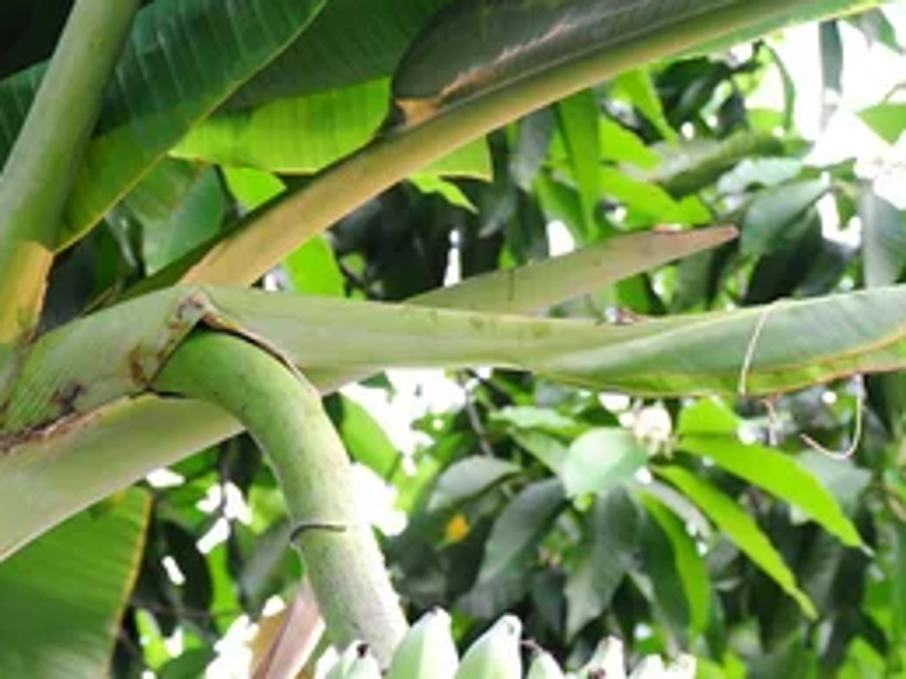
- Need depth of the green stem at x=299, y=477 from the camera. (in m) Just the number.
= 2.15
